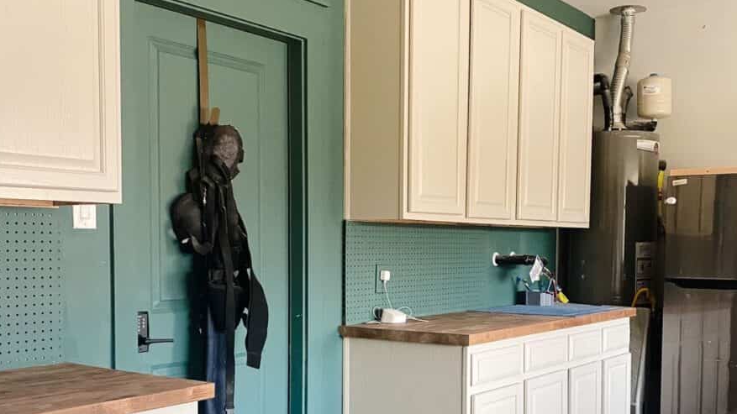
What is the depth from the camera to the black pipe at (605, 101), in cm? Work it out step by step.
Edge pixels: (600, 72), (604, 130)
Actual size parallel to the image plane ≈ 34.3 cm
Size in the image = √((604 - 600)² + (130 - 72)²) = 58 px
Focal length ≈ 840 px
Distance from the camera = focal length × actual size / size in the image = 840 × 34.3 / 58 = 496.8 cm
